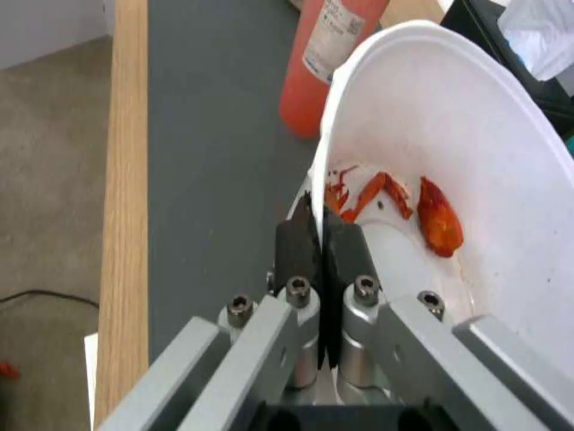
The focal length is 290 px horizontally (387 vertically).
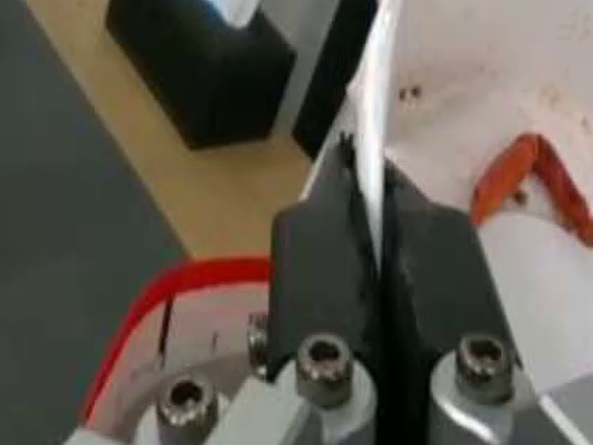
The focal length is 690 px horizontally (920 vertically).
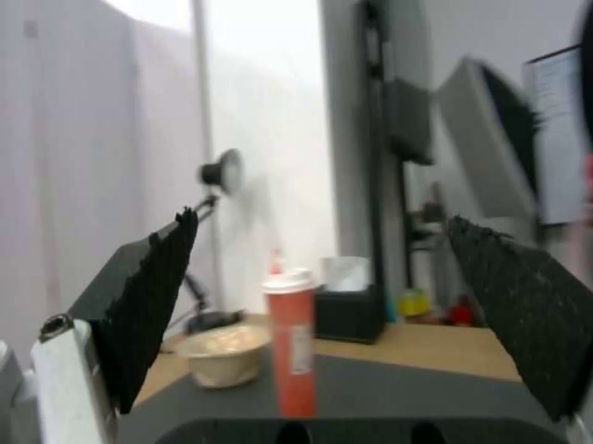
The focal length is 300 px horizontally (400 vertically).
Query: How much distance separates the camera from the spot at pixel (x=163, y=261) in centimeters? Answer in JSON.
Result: {"value_cm": 9.5}
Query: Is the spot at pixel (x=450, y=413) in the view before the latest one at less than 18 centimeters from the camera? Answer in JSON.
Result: {"value": true}
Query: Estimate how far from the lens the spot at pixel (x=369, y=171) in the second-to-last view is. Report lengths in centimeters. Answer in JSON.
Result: {"value_cm": 12.3}
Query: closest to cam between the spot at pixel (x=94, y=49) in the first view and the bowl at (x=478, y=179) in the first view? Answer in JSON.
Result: {"value": "bowl at (x=478, y=179) in the first view"}
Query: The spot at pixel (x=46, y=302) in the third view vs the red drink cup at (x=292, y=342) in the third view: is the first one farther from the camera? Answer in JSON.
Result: {"value": true}
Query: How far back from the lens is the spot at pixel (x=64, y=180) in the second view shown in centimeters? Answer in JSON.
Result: {"value_cm": 64.9}
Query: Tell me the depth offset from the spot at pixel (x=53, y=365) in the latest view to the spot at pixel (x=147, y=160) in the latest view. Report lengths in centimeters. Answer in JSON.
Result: {"value_cm": 132.3}
